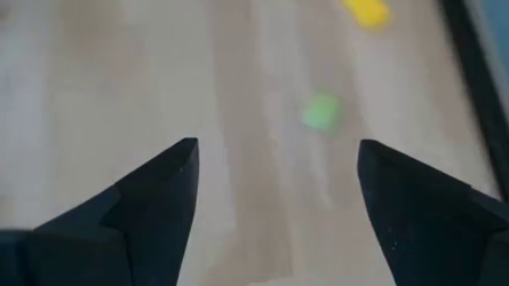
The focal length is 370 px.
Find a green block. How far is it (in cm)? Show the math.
Position in the image: (320, 111)
Opposite edges: (316, 128), (329, 95)
Size in the image = sqrt((329 - 316)^2 + (128 - 95)^2) = 35 px
Physical size: about 3.5 cm
Distance = focal length * physical size / size in the image = 370 * 3.5 / 35 = 37.0 cm
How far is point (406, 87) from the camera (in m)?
0.366
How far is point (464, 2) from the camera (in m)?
0.360
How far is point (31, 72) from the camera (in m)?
0.424
